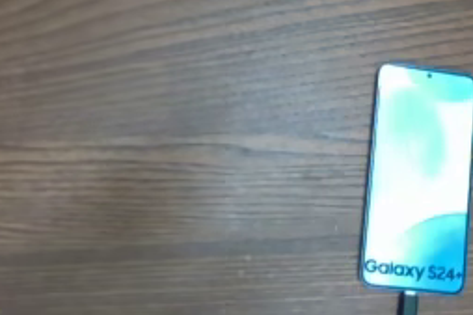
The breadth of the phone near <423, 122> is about 3 in.
